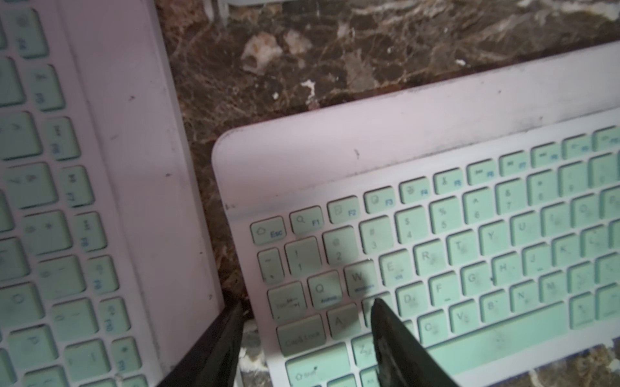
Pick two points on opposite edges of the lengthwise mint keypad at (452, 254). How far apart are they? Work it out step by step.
True size: about 9.7 cm
Endpoints: (432, 173), (479, 364)
Apparent size = sqrt((479 - 432)^2 + (364 - 173)^2) = 197 px
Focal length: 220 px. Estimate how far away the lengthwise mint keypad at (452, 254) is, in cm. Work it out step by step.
Depth = focal length * true size / apparent size = 220 * 9.7 / 197 = 10.8 cm
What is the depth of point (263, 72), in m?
0.090
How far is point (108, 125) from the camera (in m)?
0.081
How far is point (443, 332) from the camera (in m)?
0.106
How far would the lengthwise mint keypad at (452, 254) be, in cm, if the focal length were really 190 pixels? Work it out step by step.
Depth = focal length * true size / apparent size = 190 * 9.7 / 197 = 9.4 cm
